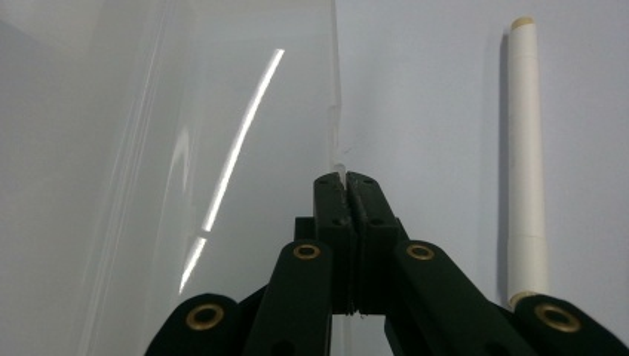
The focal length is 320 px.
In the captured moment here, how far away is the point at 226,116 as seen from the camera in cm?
17.6

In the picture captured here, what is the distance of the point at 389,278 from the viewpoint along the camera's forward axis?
2.91 inches

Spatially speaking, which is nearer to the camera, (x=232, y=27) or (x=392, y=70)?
(x=392, y=70)

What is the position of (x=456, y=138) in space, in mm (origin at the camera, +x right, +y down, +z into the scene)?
(68, -19, 154)

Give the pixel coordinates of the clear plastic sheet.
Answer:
(223,149)

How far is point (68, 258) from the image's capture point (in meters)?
0.150

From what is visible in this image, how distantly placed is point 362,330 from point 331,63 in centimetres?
14.0

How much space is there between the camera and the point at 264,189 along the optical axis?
153mm

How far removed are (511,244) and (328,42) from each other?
142mm

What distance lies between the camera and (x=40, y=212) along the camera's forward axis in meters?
0.166

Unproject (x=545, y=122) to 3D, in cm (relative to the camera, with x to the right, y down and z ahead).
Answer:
(11.1, -2.7, 15.3)

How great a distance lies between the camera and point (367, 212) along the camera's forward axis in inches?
3.13

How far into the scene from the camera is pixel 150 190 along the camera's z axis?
0.166m

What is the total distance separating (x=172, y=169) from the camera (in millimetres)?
167

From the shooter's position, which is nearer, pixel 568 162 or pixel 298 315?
pixel 298 315

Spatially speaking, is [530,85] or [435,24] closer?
[530,85]

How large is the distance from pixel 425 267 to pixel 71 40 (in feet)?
0.898

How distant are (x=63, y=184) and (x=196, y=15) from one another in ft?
0.431
